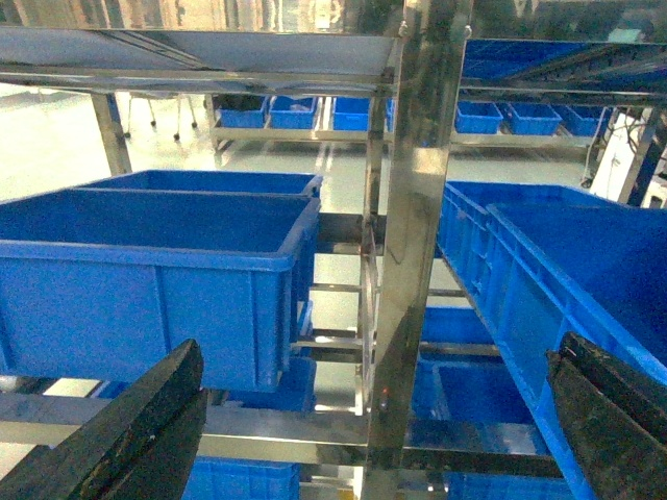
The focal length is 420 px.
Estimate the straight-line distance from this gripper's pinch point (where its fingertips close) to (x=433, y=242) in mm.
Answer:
225

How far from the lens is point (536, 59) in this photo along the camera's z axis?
0.48 m

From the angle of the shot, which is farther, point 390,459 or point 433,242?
point 390,459

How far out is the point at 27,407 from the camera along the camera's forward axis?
1.534 feet

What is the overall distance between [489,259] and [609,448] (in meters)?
0.57

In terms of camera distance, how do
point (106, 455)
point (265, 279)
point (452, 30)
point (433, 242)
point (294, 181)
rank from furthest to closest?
1. point (294, 181)
2. point (265, 279)
3. point (433, 242)
4. point (452, 30)
5. point (106, 455)

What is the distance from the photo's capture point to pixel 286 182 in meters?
1.04

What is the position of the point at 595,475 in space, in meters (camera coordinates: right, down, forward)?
(0.050, 0.043, 0.083)

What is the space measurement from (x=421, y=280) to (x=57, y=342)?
0.42 m

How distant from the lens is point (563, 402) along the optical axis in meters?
0.10

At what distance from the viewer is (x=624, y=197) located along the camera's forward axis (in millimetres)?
1051

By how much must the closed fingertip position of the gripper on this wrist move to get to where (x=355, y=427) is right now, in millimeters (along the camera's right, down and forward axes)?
(6, 160, 353)

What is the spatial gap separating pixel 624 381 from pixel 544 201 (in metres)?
1.11

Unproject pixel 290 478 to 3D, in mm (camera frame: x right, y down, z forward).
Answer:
(-88, 370, 705)

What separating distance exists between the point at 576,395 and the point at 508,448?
1.323 feet

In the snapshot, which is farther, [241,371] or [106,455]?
[241,371]

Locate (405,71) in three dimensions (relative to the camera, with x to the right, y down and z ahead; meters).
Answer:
(0.038, -0.114, 0.254)

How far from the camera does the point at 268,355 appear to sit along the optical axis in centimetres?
47.1

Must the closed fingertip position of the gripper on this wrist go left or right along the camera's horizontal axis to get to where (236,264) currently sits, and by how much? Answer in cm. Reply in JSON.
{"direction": "left", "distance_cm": 11.4}

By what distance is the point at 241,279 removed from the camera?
1.414ft

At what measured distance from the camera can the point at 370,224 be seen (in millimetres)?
1103

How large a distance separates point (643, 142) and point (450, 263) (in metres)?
0.56

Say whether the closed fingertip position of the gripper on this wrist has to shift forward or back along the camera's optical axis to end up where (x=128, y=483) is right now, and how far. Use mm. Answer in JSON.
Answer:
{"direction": "back", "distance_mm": 31}

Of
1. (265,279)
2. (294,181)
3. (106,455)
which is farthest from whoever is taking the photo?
(294,181)

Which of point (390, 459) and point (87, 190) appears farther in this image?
point (87, 190)

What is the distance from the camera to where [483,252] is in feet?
2.27
